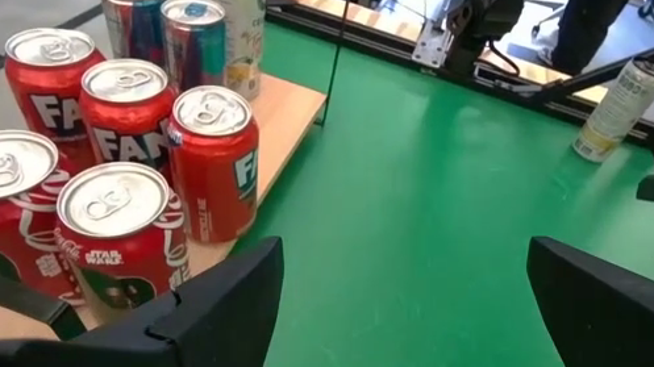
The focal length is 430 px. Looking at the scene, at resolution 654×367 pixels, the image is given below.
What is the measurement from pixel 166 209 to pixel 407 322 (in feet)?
0.836

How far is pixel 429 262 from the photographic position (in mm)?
457

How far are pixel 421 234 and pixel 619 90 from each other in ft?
1.253

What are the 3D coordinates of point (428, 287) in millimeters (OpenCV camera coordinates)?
(105, 108, 433)

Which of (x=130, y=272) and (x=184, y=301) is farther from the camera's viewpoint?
(x=130, y=272)

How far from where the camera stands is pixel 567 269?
84mm

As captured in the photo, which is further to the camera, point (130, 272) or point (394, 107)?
point (394, 107)

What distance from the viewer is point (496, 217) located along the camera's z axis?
0.522m

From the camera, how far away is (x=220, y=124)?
0.988 feet

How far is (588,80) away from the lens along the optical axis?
660 mm

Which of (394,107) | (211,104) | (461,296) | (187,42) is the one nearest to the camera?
(211,104)

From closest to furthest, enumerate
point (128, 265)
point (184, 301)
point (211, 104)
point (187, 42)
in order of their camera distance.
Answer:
point (184, 301)
point (128, 265)
point (211, 104)
point (187, 42)

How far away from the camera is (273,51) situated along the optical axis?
28.28 inches

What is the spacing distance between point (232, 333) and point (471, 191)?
1.691ft

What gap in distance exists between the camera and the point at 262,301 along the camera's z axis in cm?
9.3

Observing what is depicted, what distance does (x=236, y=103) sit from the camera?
0.317 m

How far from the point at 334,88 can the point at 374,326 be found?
39.8 cm

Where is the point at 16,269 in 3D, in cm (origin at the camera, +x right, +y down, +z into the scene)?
(-17.8, 4.9, 26.1)

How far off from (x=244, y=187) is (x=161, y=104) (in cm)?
8.3

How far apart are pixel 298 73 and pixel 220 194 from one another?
40.3cm

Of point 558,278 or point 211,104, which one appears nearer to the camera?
point 558,278

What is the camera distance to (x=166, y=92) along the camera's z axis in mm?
317

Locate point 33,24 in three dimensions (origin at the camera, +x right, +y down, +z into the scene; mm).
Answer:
(-1196, -653, 1845)
